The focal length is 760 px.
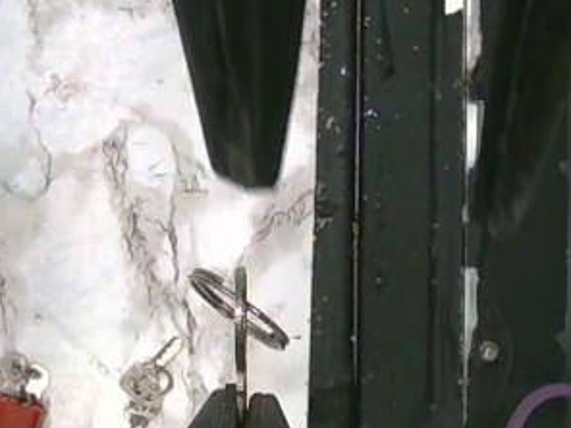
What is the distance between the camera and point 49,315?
406 millimetres

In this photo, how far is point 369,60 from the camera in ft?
1.482

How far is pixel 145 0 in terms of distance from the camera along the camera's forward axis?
43.7 cm

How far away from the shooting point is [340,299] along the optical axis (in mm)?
432

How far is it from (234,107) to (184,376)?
1.146 ft

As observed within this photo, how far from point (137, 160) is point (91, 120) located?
0.033 metres

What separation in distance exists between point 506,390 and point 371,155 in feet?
0.517

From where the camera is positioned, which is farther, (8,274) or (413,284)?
(413,284)

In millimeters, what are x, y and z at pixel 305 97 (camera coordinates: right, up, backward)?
(11, 65, -442)

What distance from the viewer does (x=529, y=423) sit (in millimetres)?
431

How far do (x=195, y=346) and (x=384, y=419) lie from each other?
11.6cm

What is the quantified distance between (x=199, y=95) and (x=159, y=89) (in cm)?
36.0

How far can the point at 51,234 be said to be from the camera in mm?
413

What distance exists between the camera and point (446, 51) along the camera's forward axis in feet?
1.497

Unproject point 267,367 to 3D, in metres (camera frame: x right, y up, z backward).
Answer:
(-0.010, -0.086, -0.417)

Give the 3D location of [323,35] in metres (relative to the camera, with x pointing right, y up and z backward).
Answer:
(0.021, 0.101, -0.452)

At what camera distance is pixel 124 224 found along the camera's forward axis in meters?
0.418

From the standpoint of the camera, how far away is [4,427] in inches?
14.82

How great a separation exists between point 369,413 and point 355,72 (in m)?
0.197

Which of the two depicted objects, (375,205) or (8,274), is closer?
(8,274)
